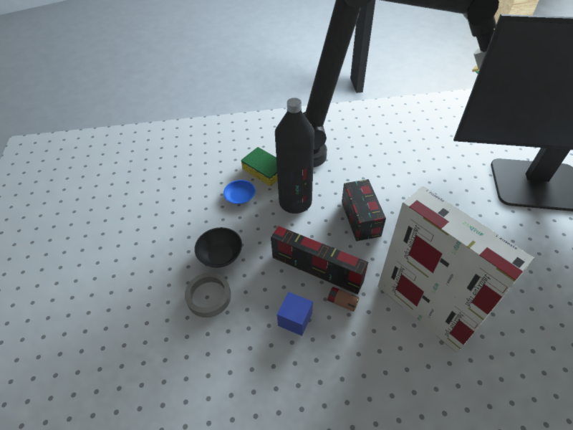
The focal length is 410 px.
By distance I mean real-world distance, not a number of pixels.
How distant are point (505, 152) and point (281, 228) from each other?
723 millimetres

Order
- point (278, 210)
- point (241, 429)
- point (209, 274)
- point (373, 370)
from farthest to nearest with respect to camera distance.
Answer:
point (278, 210) > point (209, 274) > point (373, 370) > point (241, 429)

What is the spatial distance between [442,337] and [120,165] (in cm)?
95.6

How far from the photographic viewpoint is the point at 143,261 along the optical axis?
0.987 metres

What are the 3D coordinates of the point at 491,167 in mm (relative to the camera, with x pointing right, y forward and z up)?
(569, 1147, 132)

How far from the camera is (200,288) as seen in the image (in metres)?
0.938

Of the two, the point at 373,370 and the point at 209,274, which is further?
the point at 209,274

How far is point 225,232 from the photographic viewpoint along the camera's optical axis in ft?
3.292

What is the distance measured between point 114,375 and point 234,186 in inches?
21.10

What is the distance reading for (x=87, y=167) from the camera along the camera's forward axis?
1.196 metres

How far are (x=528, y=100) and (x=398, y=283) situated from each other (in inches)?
19.78

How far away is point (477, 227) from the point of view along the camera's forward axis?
0.665 m

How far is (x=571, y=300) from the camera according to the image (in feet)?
2.940

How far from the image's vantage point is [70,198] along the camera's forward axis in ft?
3.676

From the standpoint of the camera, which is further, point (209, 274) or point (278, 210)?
point (278, 210)

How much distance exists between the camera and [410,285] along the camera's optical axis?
2.703 ft

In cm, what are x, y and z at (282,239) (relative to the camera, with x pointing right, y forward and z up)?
(-0.9, 91.5, -5.3)

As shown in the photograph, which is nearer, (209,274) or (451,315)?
(451,315)

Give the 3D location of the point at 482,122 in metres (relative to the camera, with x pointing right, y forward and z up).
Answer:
(0.463, 0.977, 0.218)

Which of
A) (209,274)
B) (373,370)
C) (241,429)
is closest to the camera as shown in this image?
(241,429)

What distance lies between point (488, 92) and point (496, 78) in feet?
0.113

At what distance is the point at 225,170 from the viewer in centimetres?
117.4

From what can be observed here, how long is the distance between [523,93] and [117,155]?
3.512 ft
